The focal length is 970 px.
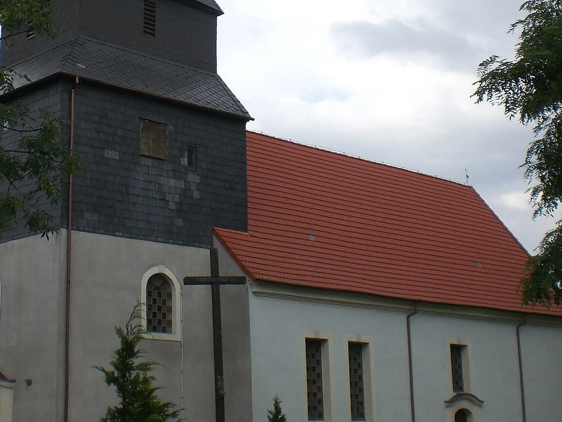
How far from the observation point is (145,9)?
23.4m

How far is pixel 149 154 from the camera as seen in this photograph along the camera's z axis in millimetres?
22061

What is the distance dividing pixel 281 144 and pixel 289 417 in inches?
351

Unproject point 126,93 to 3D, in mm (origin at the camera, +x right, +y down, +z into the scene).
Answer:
(-3495, -2640, 21750)

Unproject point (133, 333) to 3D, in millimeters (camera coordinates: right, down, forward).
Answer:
(-1786, 1484, 11827)

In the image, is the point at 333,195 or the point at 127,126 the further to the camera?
the point at 333,195

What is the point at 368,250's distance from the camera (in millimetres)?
27212

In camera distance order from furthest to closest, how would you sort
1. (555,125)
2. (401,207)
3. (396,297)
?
1. (401,207)
2. (396,297)
3. (555,125)

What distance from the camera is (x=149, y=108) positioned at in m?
22.3

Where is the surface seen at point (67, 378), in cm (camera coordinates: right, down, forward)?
(-433, 337, 1966)

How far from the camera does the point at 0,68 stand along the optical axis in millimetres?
13013

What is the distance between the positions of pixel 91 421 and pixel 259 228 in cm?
690

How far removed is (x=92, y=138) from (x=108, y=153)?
0.51 m

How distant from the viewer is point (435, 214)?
3198cm

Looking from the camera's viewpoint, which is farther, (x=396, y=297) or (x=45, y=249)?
(x=396, y=297)

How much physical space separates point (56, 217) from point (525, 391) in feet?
52.9

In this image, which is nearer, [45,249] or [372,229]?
[45,249]

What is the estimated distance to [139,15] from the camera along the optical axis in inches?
913

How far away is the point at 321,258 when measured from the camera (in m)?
25.3

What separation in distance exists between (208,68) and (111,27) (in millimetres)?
3106

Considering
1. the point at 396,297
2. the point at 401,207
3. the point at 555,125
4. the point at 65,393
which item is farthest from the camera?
the point at 401,207

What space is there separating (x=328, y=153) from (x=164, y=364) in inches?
428

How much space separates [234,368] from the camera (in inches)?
876
